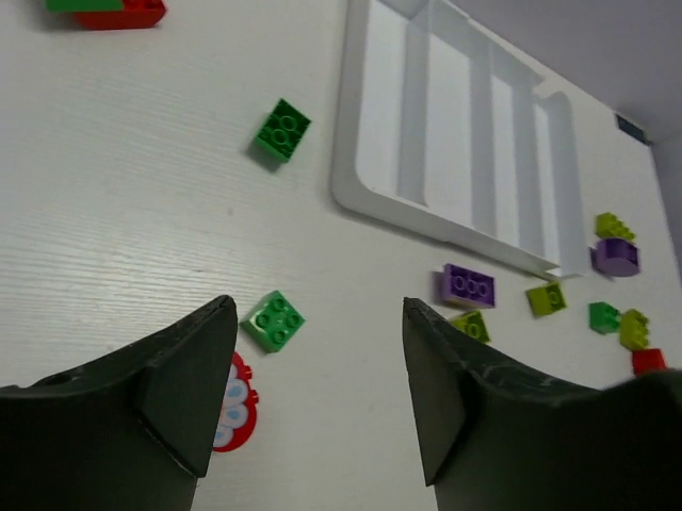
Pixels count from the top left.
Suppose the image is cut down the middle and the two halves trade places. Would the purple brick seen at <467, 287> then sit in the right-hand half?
no
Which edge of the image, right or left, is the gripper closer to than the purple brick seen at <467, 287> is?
left
